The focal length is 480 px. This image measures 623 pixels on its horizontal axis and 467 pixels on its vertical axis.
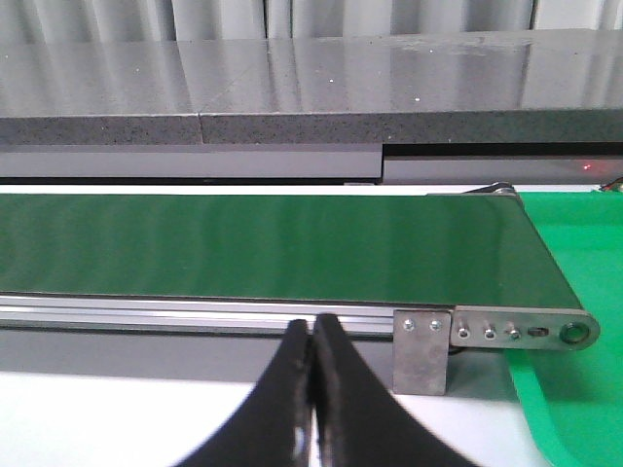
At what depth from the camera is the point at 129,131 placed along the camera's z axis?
59.6 centimetres

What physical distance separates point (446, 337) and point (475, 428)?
0.059m

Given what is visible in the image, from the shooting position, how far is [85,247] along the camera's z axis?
366 millimetres

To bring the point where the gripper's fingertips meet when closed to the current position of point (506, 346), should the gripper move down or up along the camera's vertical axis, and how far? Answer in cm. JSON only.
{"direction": "down", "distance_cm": 4.2}

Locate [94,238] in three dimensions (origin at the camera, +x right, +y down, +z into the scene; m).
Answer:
(-0.167, 0.013, 0.377)

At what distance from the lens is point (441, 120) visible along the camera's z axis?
55.0cm

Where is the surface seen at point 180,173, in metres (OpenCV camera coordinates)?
(-0.168, -0.064, 0.632)

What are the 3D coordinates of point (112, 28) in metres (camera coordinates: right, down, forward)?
(-0.481, -0.475, 1.187)

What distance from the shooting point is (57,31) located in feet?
3.949

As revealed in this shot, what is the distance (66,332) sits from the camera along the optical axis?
38.5 centimetres

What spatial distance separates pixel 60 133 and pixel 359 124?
37.4cm

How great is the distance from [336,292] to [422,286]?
55mm

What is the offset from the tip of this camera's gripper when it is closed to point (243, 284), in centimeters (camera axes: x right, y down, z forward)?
(-4.5, 0.9, 19.8)

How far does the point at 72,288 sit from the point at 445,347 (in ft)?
0.798

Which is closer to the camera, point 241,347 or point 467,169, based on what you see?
point 241,347

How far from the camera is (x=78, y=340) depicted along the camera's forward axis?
38.0 centimetres

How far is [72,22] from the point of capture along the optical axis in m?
1.218

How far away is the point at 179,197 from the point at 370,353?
22.0 centimetres

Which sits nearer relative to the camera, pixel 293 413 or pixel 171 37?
pixel 293 413

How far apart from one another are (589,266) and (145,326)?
378mm

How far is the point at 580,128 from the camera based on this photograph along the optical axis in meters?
0.538

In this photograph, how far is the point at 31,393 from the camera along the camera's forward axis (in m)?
0.334

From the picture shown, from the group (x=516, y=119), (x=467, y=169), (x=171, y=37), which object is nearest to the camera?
(x=516, y=119)

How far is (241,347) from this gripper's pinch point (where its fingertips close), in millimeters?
262

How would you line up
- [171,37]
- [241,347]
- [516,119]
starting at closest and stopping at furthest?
[241,347]
[516,119]
[171,37]

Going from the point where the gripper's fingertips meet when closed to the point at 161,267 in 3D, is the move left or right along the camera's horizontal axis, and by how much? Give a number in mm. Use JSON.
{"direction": "left", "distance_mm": 106}
